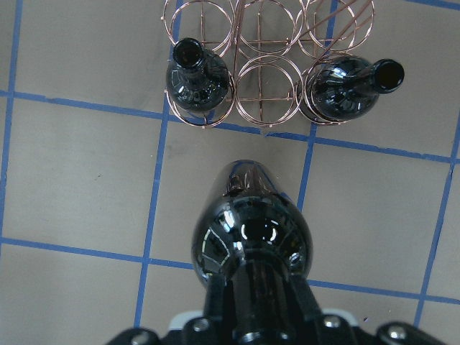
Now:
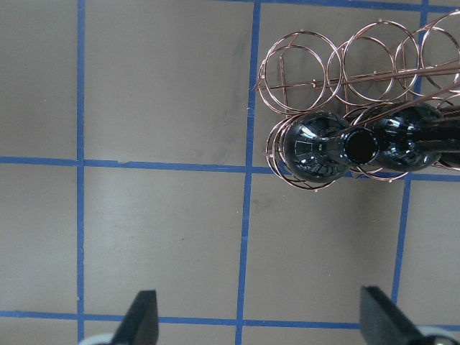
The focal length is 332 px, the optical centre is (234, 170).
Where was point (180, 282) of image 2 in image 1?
[93, 216]
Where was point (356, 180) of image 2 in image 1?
[264, 137]
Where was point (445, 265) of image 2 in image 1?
[341, 226]
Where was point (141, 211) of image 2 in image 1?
[62, 145]
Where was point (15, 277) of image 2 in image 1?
out of view
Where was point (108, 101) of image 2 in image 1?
[41, 40]
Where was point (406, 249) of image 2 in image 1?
[305, 206]
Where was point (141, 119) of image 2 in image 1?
[70, 60]
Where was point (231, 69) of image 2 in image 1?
[156, 22]
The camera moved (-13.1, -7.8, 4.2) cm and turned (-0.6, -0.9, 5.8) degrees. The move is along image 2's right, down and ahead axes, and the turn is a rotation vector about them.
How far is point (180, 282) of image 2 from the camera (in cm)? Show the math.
Same point in image 1: (93, 216)
Lens distortion: small
Without the rotation = (93, 216) rotated by (0.6, 0.9, -5.8) degrees = (104, 226)
Shift in x = 104 - 180 = -76 px
Pixels from centre = 104 - 234 = -130 px
Depth = (focal length * move right - pixels from centre * move ahead) / shift = (332 * (-13.1) - (-130) * 4.2) / (-76) = (-4349.2 - (-546)) / (-76) = -3803.2 / (-76) = 50.0 cm
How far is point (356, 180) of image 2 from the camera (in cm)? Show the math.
Same point in image 1: (264, 137)
Lens distortion: small
Without the rotation = (264, 137) rotated by (0.6, 0.9, -5.8) degrees = (266, 130)
Shift in x = 266 - 356 = -90 px
Pixels from centre = 266 - 234 = 32 px
Depth = (focal length * move right - pixels from centre * move ahead) / shift = (332 * (-13.1) - 32 * 4.2) / (-90) = (-4349.2 - 134.4) / (-90) = -4483.6 / (-90) = 49.8 cm
